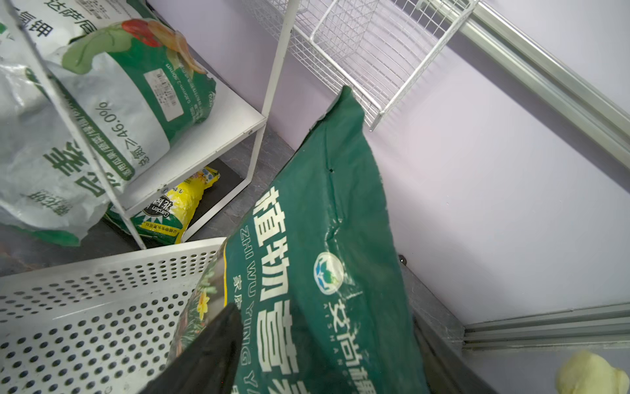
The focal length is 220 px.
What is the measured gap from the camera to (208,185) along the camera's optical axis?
0.397 m

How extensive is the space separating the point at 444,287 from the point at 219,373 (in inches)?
22.03

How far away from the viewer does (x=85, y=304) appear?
271mm

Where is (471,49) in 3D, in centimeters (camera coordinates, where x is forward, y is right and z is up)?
(30.0, 21.1, 18.1)

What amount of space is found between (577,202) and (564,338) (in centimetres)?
24.7

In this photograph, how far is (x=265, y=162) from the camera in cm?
50.2

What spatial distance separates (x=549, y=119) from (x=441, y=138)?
128mm

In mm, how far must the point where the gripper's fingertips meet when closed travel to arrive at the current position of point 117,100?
207

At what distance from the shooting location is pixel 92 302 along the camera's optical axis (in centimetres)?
27.3

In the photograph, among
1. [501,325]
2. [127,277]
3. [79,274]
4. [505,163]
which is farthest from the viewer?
[501,325]

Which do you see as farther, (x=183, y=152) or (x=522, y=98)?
(x=522, y=98)

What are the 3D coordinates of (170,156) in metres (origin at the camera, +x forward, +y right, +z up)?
(0.235, -0.156, 0.035)

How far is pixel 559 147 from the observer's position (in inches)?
11.76

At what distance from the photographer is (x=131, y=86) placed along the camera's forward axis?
6.92 inches

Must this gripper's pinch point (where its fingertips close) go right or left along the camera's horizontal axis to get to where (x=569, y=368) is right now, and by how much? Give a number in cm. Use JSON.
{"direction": "right", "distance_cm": 21.2}

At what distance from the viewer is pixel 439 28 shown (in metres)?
0.299

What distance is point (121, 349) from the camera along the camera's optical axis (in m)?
0.272

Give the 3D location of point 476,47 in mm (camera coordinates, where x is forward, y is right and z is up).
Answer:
(295, 215, 181)

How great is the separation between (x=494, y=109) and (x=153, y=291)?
1.778ft

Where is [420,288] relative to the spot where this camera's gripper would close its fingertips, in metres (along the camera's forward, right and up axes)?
(0.412, 0.239, -0.156)

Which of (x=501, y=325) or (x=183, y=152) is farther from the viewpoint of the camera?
(x=501, y=325)

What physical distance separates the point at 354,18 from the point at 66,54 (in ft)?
1.149

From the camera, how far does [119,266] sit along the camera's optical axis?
0.820 feet

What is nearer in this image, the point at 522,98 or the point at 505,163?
the point at 522,98

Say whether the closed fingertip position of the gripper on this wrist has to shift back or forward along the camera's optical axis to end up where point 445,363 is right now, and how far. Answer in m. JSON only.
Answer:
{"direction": "back", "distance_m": 0.032}

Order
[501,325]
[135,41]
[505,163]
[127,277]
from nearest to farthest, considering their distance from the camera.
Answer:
[135,41]
[127,277]
[505,163]
[501,325]

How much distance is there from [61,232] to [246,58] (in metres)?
0.477
